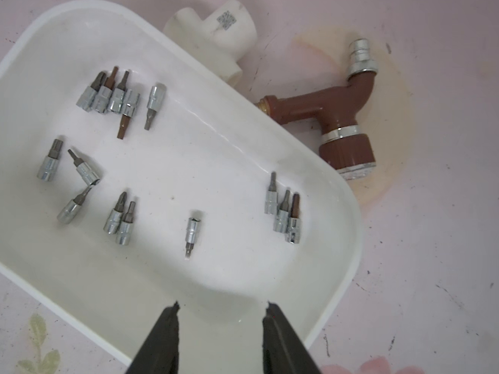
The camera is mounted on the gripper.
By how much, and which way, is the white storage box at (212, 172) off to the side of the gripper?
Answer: left: 0.7 cm
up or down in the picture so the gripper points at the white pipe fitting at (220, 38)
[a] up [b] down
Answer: a
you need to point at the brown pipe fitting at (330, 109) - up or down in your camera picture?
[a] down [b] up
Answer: b
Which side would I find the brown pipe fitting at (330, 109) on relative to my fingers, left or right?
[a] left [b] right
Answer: b
